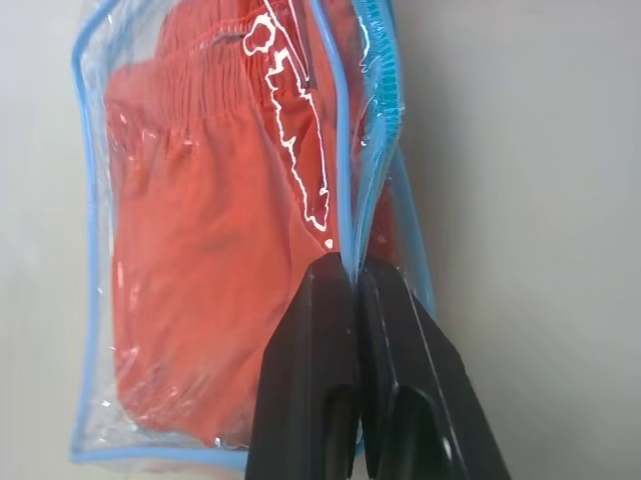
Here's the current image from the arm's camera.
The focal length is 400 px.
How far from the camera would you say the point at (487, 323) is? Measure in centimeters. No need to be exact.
Its depth is about 12 cm.

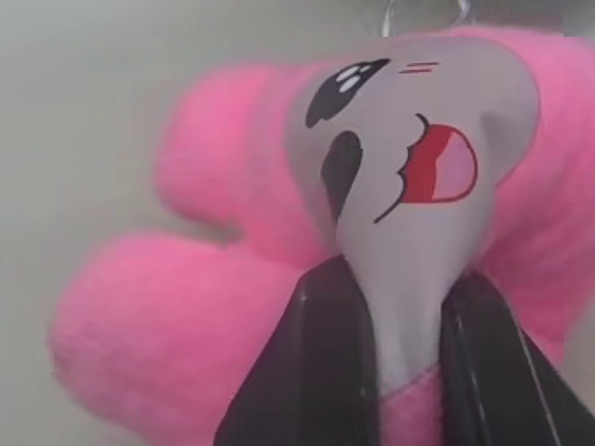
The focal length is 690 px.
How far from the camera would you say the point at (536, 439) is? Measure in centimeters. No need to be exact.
Its depth is about 6 cm.

